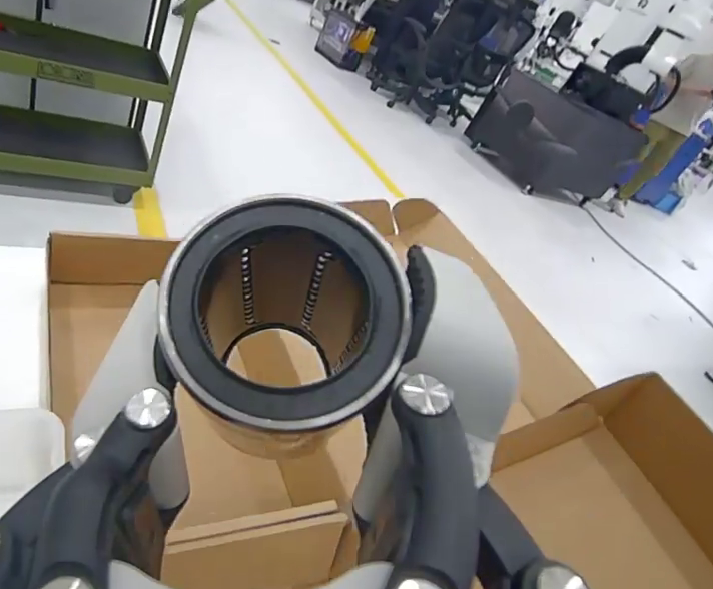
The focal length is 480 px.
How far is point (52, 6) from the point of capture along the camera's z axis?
1.259 meters

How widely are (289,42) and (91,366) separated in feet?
12.782

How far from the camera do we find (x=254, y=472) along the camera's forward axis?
42.2 centimetres

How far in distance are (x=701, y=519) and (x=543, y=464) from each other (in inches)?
3.73

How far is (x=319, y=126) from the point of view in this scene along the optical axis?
106.38 inches

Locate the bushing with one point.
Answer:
(285, 323)

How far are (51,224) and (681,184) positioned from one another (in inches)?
182.76

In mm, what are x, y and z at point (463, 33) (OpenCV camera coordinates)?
(683, -1694, 3196)

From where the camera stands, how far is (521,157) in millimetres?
3130

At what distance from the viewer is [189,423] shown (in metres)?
0.426

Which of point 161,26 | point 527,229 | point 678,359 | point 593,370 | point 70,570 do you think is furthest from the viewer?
point 527,229

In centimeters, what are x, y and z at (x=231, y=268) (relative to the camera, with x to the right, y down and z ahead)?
(-2.9, -0.6, 10.6)

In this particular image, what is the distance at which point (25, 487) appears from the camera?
0.326 meters

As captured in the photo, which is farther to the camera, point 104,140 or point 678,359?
point 678,359

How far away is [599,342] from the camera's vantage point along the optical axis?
7.411 feet

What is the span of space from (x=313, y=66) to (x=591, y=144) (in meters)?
1.933

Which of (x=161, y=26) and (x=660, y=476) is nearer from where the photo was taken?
(x=660, y=476)

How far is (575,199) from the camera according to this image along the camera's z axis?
363.0cm
